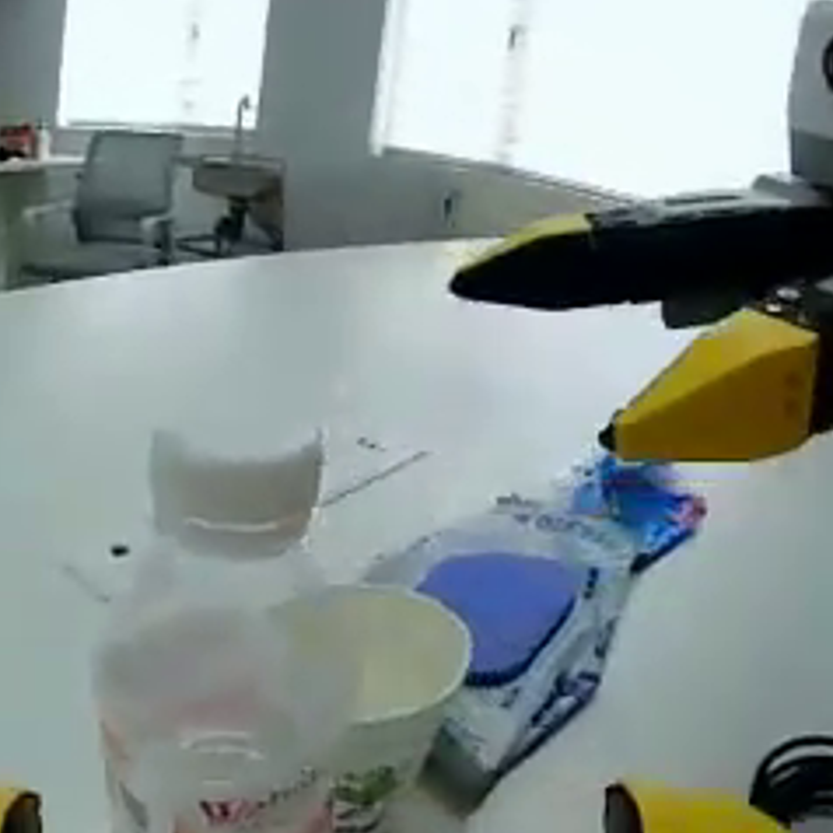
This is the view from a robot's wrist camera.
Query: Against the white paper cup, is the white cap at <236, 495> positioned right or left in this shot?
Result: Left
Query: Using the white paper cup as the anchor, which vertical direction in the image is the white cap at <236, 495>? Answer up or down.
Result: Up
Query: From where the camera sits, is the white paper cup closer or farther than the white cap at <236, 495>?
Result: Farther
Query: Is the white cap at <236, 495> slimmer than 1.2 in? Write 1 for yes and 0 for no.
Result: 1
